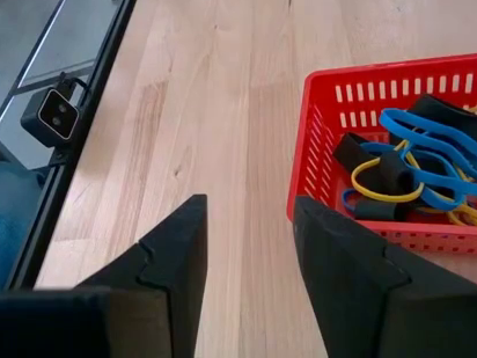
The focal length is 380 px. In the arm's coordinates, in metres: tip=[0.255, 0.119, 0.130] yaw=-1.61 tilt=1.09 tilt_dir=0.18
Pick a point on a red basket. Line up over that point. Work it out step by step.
Red basket: pixel (453, 161)
Spot straight below the gripper: (337, 332)
Gap right in the image ~ 0.086 m
Gap up in the image ~ 0.077 m
Image right, in the arm's axes = (cos(yaw), sin(yaw)) = (cos(-1.61), sin(-1.61)) = (-0.039, -0.999)
Image up, in the arm's axes = (-sin(yaw), cos(yaw)) = (0.999, -0.039)
Move = gap right * image right + gap up * image up = 0.086 * (-0.039, -0.999) + 0.077 * (0.999, -0.039) = (0.074, -0.089) m
New position = tip + move = (0.255, 0.119) + (0.074, -0.089) = (0.329, 0.030) m
Length of the move = sqrt(0.074**2 + (-0.089)**2) = 0.116 m
Lined up before the move (within 0.02 m)? 0.116 >= 0.02, so no
